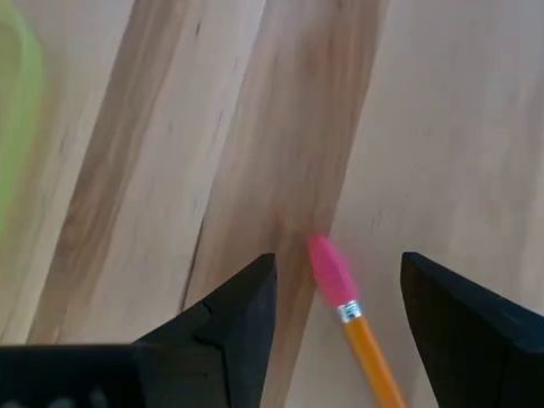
Comparing the spot at (215, 354) and the spot at (103, 178), the smaller distance from the camera belongs to the spot at (215, 354).
In this photo, of the spot at (525, 319) and the spot at (368, 239), the more distant one is the spot at (368, 239).
From the lens, the spot at (282, 234) is about 5.1 in away.
